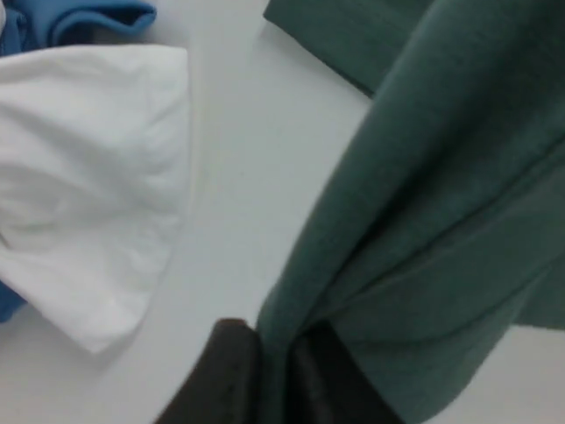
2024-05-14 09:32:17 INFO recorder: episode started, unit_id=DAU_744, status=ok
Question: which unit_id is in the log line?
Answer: DAU_744

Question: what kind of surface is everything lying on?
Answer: It's all on a plain, pale grey or off-white flat surface.

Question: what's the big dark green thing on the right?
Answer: It's a piece of dark green fabric, bunched up and partly lifted.

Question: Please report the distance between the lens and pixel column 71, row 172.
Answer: 12.2 in.

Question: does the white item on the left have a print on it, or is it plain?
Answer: plain, with soft creases

